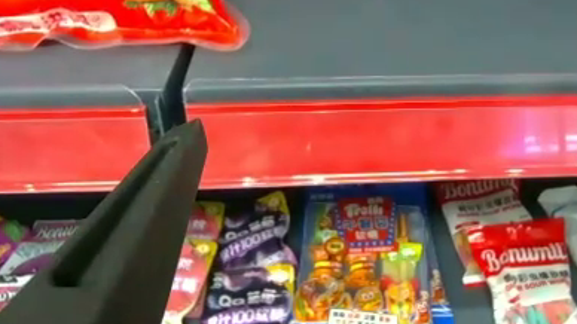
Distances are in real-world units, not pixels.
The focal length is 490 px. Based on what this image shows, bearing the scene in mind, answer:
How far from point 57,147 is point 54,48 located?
0.192 ft

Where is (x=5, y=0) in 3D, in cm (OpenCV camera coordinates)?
(-13.8, -8.0, 26.0)

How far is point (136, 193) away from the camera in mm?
102

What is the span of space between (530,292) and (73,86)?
486mm

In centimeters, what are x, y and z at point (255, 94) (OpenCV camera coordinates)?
(-1.5, -3.2, 23.1)

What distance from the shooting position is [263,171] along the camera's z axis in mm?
240

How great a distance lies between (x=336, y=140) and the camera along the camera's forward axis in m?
0.230

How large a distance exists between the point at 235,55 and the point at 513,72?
13.8cm

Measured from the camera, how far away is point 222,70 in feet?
0.795

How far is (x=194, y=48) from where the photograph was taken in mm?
261

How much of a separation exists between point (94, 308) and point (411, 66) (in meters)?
0.193

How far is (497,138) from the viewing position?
0.222 meters

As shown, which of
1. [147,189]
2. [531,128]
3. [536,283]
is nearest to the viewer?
[147,189]

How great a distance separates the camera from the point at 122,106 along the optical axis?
0.780 ft

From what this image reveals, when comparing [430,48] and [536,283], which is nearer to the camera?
[430,48]

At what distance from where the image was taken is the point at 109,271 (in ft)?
0.276

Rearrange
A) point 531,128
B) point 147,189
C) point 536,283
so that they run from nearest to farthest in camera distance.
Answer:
point 147,189 < point 531,128 < point 536,283

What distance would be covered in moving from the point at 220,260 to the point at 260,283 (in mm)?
57

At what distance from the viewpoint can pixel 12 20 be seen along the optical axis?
26.2cm

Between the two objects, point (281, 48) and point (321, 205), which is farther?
point (321, 205)

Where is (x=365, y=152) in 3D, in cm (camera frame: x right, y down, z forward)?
(3.7, -0.5, 23.1)

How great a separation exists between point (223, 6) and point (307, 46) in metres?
0.052
